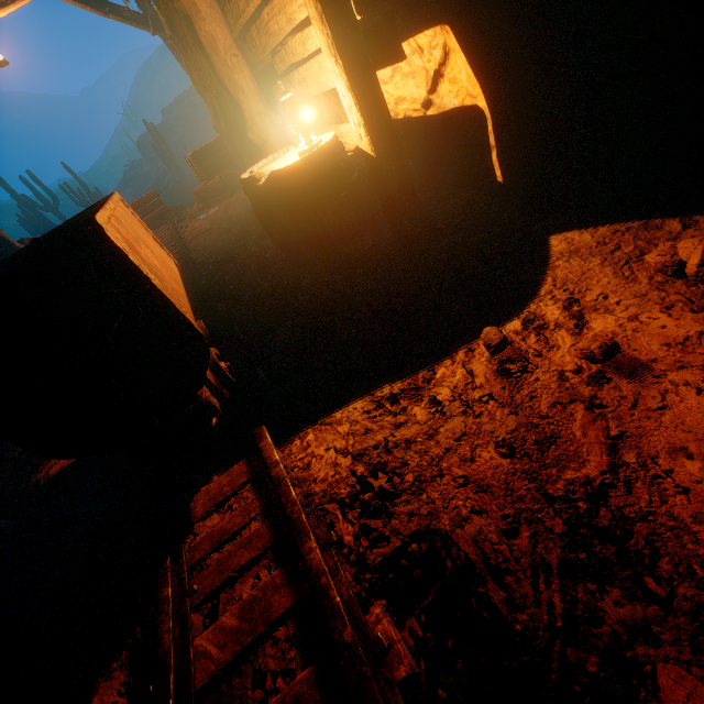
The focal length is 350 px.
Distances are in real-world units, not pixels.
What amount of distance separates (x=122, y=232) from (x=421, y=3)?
8.27ft

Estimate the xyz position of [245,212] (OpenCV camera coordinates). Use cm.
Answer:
(-202, -264, 669)

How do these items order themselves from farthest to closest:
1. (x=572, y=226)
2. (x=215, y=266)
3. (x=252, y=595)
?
(x=215, y=266) > (x=572, y=226) > (x=252, y=595)

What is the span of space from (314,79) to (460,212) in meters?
1.81

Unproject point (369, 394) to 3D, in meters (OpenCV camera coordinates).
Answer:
(0.10, 0.24, 2.01)

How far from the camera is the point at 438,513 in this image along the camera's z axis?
142cm

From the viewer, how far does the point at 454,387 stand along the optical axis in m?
1.81

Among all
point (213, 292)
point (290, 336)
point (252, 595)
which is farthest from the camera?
point (213, 292)

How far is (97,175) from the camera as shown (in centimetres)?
6181

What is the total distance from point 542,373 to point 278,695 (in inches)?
66.8

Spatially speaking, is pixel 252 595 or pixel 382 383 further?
pixel 382 383

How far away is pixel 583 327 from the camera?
187 cm

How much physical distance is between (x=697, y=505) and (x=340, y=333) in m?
2.03

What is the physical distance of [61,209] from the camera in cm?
4809

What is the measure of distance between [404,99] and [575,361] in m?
2.87

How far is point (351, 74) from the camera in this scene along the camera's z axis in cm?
235

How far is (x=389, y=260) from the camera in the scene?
3334 mm

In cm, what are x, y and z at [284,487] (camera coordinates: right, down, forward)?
(-34, 69, 179)

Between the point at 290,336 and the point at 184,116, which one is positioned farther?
the point at 184,116

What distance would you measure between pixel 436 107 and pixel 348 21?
1227 millimetres

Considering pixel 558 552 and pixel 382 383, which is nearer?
pixel 558 552

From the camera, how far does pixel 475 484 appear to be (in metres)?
1.44

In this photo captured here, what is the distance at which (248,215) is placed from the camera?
6.50m
